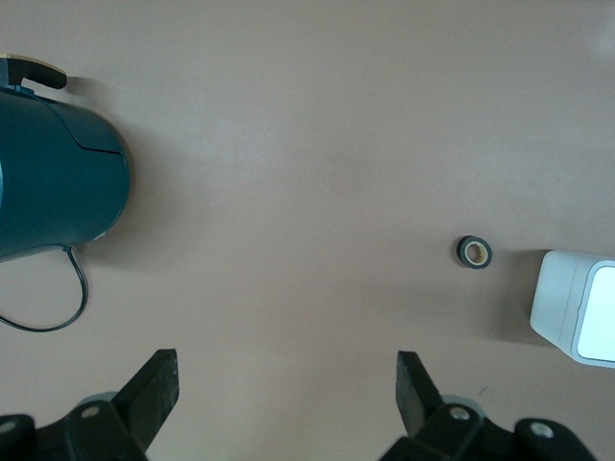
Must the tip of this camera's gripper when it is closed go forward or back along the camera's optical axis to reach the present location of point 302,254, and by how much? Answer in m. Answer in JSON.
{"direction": "forward", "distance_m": 0.463}

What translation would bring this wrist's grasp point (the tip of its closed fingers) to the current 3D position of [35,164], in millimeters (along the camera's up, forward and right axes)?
(142, 254, -302)

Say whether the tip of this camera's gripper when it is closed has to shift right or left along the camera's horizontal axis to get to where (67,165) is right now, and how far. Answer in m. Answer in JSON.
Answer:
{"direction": "left", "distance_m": 0.299}

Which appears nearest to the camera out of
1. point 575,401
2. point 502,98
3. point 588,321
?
point 588,321

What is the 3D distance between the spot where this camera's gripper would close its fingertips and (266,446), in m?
0.607

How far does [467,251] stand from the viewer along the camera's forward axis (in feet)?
2.007

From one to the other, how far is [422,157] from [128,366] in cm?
62.5

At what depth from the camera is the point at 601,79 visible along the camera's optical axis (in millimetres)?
579

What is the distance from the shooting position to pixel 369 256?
0.624m

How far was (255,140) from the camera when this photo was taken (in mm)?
606

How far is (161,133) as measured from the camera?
60.9 cm

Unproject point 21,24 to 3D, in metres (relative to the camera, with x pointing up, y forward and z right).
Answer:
(0.336, 0.593, -0.462)

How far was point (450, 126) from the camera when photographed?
1.948ft

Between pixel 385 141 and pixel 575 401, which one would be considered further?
pixel 575 401

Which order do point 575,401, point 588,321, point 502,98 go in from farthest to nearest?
point 575,401, point 502,98, point 588,321

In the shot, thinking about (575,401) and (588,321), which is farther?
(575,401)

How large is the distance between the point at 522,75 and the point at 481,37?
0.285 feet

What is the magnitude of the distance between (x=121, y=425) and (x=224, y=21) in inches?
24.44

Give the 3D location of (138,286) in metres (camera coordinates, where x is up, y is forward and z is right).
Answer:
(-0.090, 0.642, -0.297)

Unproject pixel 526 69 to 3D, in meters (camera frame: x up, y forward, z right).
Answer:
(0.260, 0.580, 0.339)

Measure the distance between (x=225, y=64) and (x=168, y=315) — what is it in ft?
1.414

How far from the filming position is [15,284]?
64.6 centimetres

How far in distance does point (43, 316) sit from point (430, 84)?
0.769 meters

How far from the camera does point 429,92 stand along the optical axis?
1.931 ft

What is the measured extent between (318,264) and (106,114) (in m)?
0.429

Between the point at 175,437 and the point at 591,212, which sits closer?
the point at 591,212

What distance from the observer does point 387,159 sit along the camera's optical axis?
604mm
